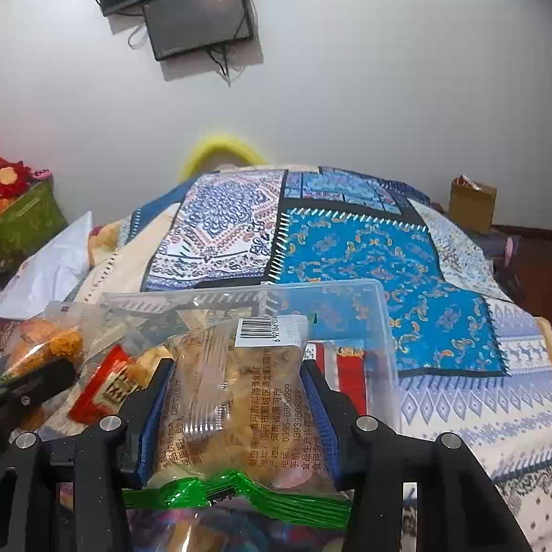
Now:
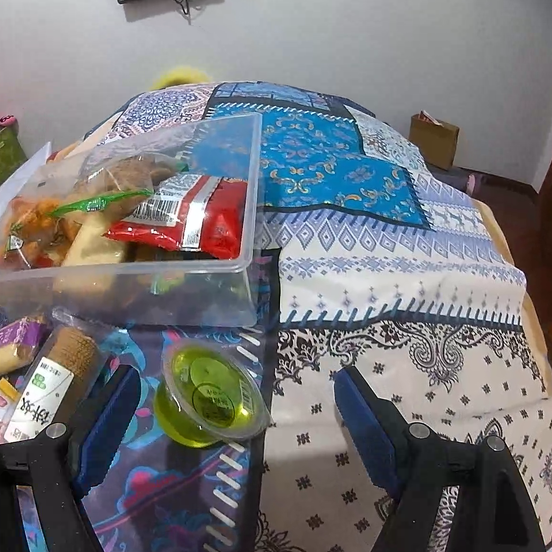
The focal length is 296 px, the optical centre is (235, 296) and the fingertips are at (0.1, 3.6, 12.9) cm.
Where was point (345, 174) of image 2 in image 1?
[436, 320]
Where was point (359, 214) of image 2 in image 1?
[452, 375]
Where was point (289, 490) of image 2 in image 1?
out of view
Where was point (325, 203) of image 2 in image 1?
[425, 367]
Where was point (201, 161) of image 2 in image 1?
[292, 301]
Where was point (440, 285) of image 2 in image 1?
[514, 450]
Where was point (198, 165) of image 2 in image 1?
[290, 307]
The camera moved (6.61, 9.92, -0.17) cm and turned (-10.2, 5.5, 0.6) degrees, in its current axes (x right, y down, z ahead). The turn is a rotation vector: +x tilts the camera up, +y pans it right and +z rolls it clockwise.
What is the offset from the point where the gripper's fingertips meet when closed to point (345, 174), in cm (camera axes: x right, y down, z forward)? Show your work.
Same point in image 1: (436, 320)
Lens distortion: too large to triangulate
Depth ≈ 26.4 cm
Right of the camera ≈ 11.0 cm
Down from the camera ≈ -12.1 cm
Offset = (right, down, depth) - fingertips = (11.0, -12.1, 26.4) - (0.1, 3.6, 12.9) = (10.9, -15.7, 13.5) cm
Would the fingertips close on that exact spot? no
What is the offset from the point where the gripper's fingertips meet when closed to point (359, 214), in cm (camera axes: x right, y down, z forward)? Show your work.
Same point in image 1: (452, 375)
Lens distortion: too large to triangulate
Depth ≈ 23.2 cm
Right of the camera ≈ 10.6 cm
Down from the camera ≈ -7.0 cm
Offset = (right, down, depth) - fingertips = (10.6, -7.0, 23.2) - (0.1, 3.6, 12.9) = (10.5, -10.6, 10.3) cm
Would the fingertips close on that exact spot? no
